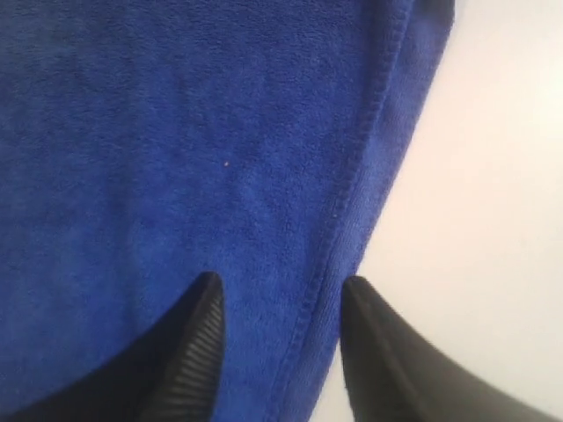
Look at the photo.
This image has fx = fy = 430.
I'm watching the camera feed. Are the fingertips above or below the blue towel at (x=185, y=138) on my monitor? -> Below
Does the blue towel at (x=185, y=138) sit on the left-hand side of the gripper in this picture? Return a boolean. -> True
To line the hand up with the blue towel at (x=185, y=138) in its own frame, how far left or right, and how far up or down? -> Left 4.4 centimeters, up 2.3 centimeters
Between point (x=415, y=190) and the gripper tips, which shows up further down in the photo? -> The gripper tips
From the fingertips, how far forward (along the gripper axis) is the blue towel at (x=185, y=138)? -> 10.4 centimeters
